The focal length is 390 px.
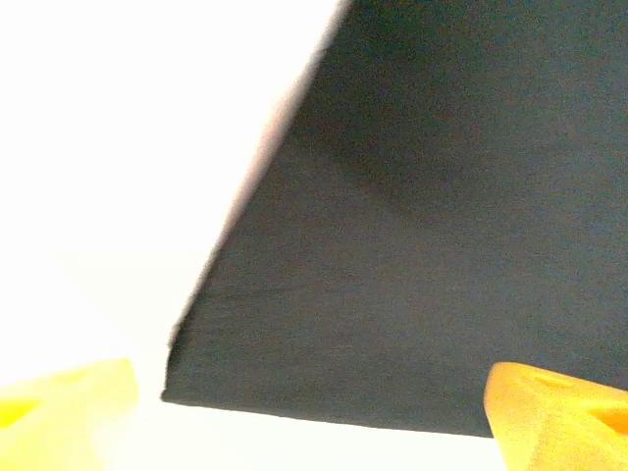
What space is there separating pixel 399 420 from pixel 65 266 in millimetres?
151

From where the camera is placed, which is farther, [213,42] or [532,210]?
[532,210]

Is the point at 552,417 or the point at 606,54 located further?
the point at 606,54

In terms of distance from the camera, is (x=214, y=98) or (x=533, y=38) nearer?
(x=214, y=98)

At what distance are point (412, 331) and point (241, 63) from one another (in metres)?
0.118

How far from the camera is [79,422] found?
0.241 feet

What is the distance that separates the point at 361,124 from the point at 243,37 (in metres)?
0.042

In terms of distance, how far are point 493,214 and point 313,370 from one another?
92mm

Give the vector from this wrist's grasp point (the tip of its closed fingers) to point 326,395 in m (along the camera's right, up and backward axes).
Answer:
(0.007, -0.030, -0.063)

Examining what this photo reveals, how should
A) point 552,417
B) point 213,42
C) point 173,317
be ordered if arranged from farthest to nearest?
point 173,317 → point 213,42 → point 552,417

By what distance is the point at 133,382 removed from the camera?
0.095 metres

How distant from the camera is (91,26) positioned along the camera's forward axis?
90 mm

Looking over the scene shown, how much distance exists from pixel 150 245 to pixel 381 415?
12.5 cm

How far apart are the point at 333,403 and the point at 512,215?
0.105 m

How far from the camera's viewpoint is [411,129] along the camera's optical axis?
0.408ft

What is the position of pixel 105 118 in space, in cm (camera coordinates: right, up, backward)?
(-5.1, 3.1, -9.7)

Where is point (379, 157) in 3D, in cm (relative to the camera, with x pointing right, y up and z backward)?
(2.3, 2.6, -12.5)

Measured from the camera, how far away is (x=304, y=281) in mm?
133

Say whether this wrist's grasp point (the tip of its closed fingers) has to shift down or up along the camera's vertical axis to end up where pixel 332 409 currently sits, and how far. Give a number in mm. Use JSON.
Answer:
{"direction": "down", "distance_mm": 37}

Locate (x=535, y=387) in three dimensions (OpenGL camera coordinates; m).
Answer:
(0.046, -0.030, -0.076)

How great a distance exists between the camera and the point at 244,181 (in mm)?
114

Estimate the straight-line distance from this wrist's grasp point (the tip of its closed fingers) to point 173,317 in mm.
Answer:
54

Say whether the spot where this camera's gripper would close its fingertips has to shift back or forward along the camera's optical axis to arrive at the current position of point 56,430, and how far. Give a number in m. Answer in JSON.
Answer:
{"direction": "back", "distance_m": 0.027}

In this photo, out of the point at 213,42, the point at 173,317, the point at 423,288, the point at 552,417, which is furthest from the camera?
the point at 423,288

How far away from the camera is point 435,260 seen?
14.8 centimetres

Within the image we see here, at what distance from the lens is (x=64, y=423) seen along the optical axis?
69 mm

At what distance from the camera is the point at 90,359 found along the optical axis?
0.120 metres
